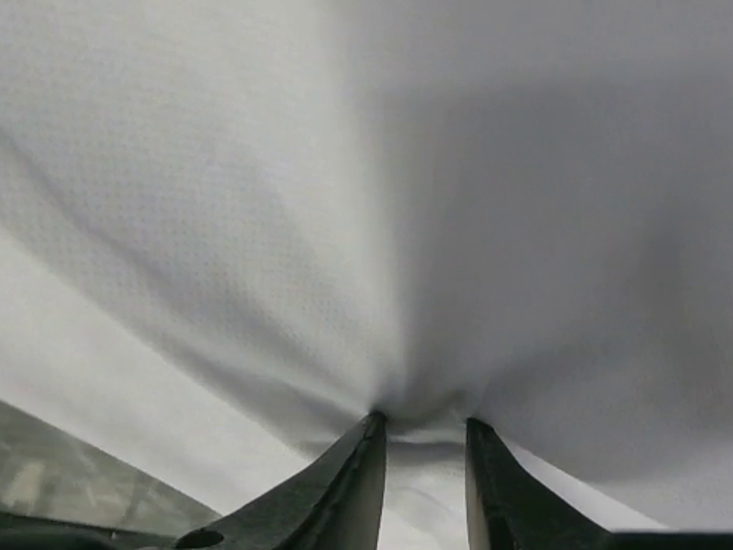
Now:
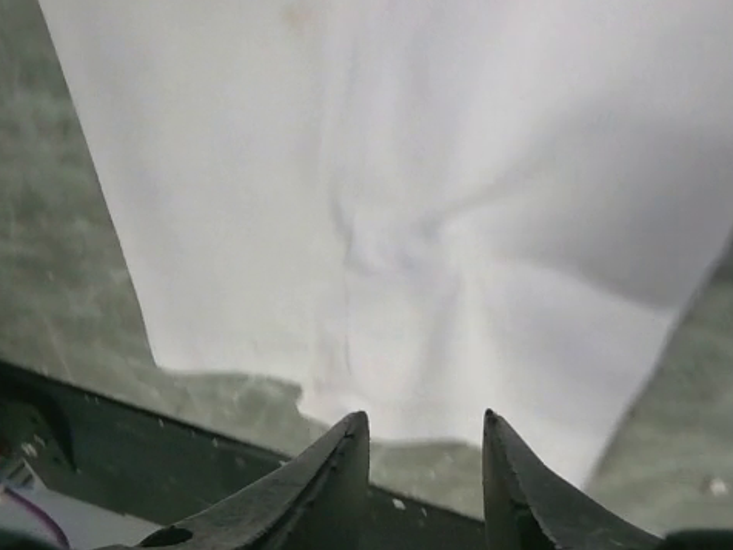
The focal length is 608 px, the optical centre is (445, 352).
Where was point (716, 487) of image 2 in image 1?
hidden
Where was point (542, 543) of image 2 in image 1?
on the gripper
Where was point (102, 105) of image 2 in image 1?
out of view
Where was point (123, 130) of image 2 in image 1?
out of view
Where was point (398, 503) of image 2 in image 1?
out of view
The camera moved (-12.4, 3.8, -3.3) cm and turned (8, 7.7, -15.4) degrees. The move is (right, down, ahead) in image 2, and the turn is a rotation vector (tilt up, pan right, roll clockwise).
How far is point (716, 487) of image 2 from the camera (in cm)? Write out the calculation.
In image 1: hidden, so can't triangulate
Estimated depth ≈ 22.9 cm
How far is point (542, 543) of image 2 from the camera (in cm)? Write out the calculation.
In image 1: it moves with the camera, so can't triangulate
Estimated depth ≈ 7.3 cm
